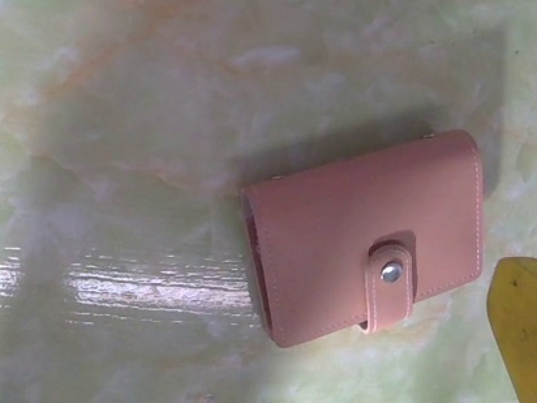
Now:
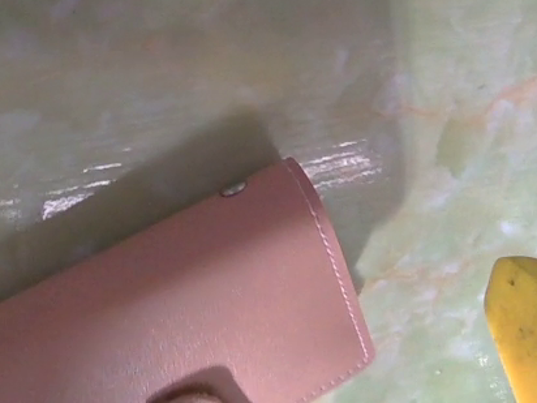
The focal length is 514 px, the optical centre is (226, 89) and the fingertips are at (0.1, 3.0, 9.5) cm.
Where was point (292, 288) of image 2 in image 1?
[455, 197]
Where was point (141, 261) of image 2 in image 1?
[390, 155]
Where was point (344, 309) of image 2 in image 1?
[475, 227]
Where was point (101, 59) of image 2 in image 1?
[378, 57]
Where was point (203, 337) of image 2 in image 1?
[408, 210]
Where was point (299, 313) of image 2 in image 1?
[454, 216]
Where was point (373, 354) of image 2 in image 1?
[481, 269]
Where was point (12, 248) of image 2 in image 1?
[309, 146]
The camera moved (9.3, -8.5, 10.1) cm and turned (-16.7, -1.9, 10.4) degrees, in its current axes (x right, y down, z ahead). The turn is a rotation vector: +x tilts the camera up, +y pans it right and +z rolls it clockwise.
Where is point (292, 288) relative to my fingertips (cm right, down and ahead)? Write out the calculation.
Match in image 1: (455, 197)
Lens distortion: small
Corrected for the turn = (455, 197) rotated by (16.7, 1.9, -10.4) degrees = (476, 2)
Parallax in y = 2 − 288 = -286 px
Pixels from centre = 2 − 89 = -87 px
Depth = (focal length × move down − pixels from centre × move ahead) ÷ parallax = (514 × (-8.5) − (-87) × 10.1) ÷ (-286) = (-4369 − (-878.7)) ÷ (-286) = -3490.3 ÷ (-286) = 12.2 cm
Right of the camera = (x − centre x) × depth ÷ focal length = (292 − 226) × 12.2 ÷ 514 = 1.6 cm
Down from the camera = (y − centre y) × depth ÷ focal length = (288 − 89) × 12.2 ÷ 514 = 4.7 cm
Offset = (right, down, depth) − fingertips = (1.6, 4.7, 12.2) − (0.1, 3.0, 9.5) = (1.5, 1.7, 2.7) cm
Between the fingers? no
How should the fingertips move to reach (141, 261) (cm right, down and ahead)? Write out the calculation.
Match in image 1: (390, 155)
Lens distortion: small
Corrected for the turn = (390, 155) rotated by (16.7, 1.9, -10.4) degrees = (407, -29)
Parallax in y = -29 − 261 = -290 px
Pixels from centre = -29 − 89 = -118 px
Depth = (focal length × move down − pixels from centre × move ahead) ÷ parallax = (514 × (-8.5) − (-118) × 10.1) ÷ (-290) = (-4369 − (-1191.8)) ÷ (-290) = -3177.2 ÷ (-290) = 11.0 cm
Right of the camera = (x − centre x) × depth ÷ focal length = (141 − 226) × 11.0 ÷ 514 = -1.8 cm
Down from the camera = (y − centre y) × depth ÷ focal length = (261 − 89) × 11.0 ÷ 514 = 3.7 cm
Offset = (right, down, depth) − fingertips = (-1.8, 3.7, 11.0) − (0.1, 3.0, 9.5) = (-1.9, 0.7, 1.5) cm
Between the fingers? maybe
